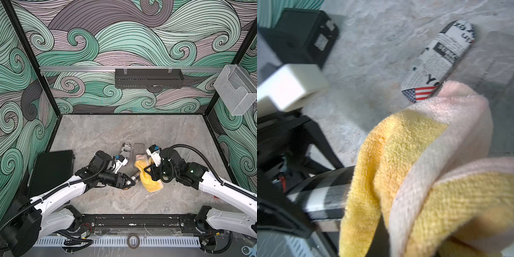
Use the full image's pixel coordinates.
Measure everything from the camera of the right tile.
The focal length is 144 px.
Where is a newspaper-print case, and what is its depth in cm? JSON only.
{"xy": [437, 64], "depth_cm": 25.8}
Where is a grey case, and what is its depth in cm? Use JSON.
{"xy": [501, 62], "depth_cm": 21.5}
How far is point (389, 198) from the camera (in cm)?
7.3
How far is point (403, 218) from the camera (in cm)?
6.2
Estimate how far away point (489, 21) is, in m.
0.273
